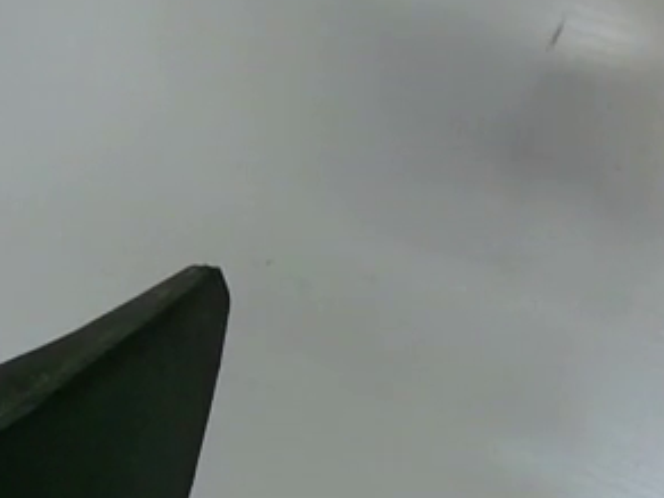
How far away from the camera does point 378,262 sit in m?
0.382

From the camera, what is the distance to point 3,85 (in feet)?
1.394

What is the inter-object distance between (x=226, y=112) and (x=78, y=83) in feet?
0.231

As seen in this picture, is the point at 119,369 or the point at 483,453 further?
the point at 483,453

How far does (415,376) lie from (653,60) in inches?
6.50

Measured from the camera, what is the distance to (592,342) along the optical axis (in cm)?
35.8

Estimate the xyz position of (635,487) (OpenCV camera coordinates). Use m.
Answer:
(0.125, 0.099, 0.365)

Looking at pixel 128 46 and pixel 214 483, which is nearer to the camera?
pixel 128 46

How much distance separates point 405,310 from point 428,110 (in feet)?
0.279

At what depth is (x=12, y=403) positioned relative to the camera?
9.8 centimetres

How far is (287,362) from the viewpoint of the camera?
1.334 ft

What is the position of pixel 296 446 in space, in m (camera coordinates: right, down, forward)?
(-0.014, 0.086, 0.414)

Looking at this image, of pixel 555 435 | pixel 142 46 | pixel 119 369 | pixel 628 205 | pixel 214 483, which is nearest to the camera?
pixel 119 369

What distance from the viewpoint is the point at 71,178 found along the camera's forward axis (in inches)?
16.66

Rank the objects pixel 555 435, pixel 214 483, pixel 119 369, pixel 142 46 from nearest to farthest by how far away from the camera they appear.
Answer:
pixel 119 369
pixel 555 435
pixel 142 46
pixel 214 483

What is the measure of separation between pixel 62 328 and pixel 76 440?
0.350 metres

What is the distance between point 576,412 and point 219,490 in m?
0.168

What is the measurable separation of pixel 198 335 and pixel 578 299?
243 millimetres

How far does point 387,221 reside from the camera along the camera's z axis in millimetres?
377

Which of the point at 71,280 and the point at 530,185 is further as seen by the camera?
the point at 71,280

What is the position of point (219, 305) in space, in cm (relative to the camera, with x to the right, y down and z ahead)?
(-1.8, 0.9, 15.4)

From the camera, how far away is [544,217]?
35.3 centimetres

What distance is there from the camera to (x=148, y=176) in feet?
1.344
